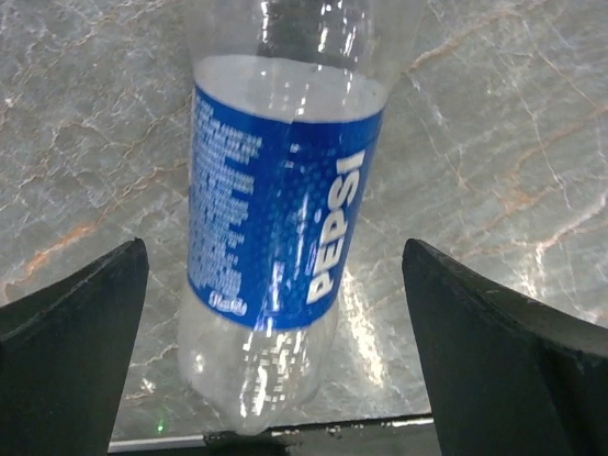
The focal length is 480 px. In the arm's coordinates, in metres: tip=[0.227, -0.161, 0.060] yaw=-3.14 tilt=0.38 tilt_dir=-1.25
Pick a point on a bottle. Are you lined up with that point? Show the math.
Bottle: at (303, 2)
Spot straight below the gripper: (274, 252)
Error right in the picture ≈ 0.004 m
Error up in the picture ≈ 0.067 m
Picture right, in the arm's axes = (cos(yaw), sin(yaw)) = (cos(-3.14), sin(-3.14)) = (-1.000, -0.002)
Picture up, in the arm's axes = (-sin(yaw), cos(yaw)) = (0.002, -1.000)
Move = error right * picture right + error up * picture up = 0.004 * (-1.000, -0.002) + 0.067 * (0.002, -1.000) = (-0.004, -0.067) m
New position = tip + move = (0.227, -0.161) + (-0.004, -0.067) = (0.223, -0.228) m
Distance to move = sqrt((-0.004)^2 + (-0.067)^2) = 0.067 m
Lined up (within 0.02 m)? 0.067 >= 0.02, so no
